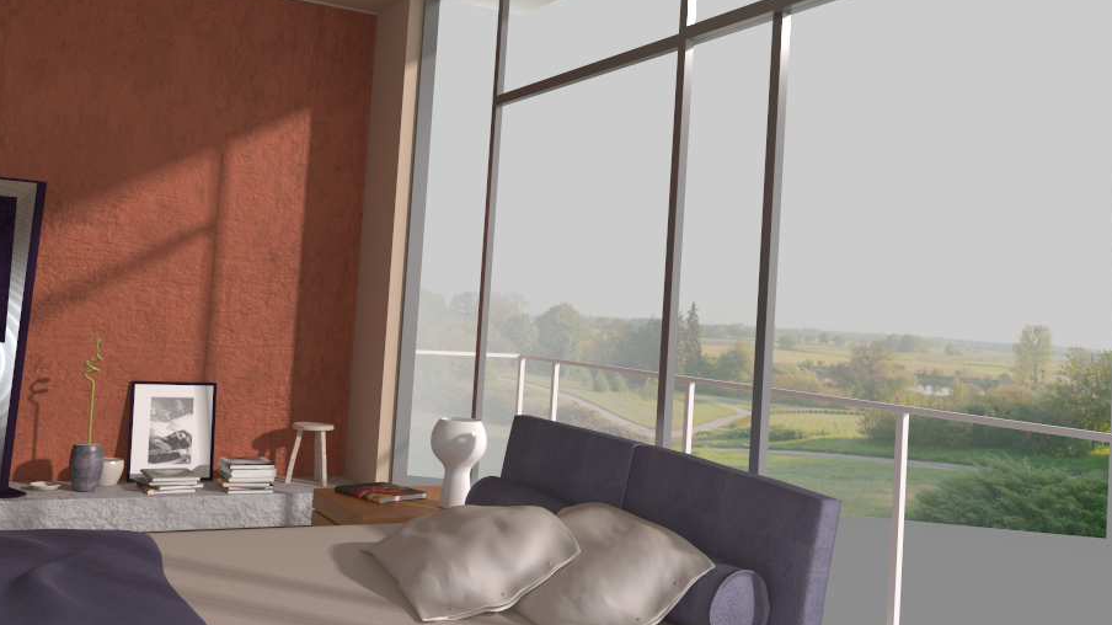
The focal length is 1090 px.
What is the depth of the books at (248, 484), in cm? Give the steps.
Opposite edges: (221, 484), (273, 486)
Physical size ≈ 28.7 cm
Size in pixels = √((273 - 221)² + (486 - 484)²) = 52 px
Distance = focal length × physical size / size in pixels = 1090 × 28.7 / 52 = 601.6 cm
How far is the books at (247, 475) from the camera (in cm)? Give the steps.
Opposite edges: (220, 475), (276, 470)
Physical size ≈ 31.2 cm
Size in pixels = √((276 - 220)² + (475 - 470)²) = 56 px
Distance = focal length × physical size / size in pixels = 1090 × 31.2 / 56 = 607.3 cm
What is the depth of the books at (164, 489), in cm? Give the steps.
Opposite edges: (141, 489), (196, 489)
Physical size ≈ 30.0 cm
Size in pixels = 196 - 141 = 55 px
Distance = focal length × physical size / size in pixels = 1090 × 30.0 / 55 = 594.5 cm
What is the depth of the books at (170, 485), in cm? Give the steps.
Opposite edges: (138, 485), (202, 484)
Physical size ≈ 34.7 cm
Size in pixels = √((202 - 138)² + (485 - 484)²) = 64 px
Distance = focal length × physical size / size in pixels = 1090 × 34.7 / 64 = 591.0 cm
